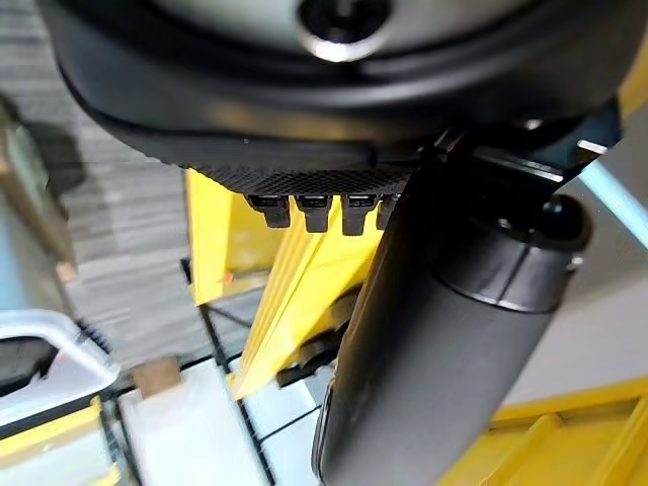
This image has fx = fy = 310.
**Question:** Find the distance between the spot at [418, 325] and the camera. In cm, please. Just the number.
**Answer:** 6.3

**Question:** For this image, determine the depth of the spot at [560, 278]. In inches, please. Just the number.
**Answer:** 2.1

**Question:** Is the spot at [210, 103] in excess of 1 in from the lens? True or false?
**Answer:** True

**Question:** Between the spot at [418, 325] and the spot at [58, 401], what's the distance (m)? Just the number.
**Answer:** 0.918

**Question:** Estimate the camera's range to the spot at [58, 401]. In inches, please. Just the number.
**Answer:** 25.9

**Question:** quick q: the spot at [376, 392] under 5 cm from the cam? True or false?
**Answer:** False

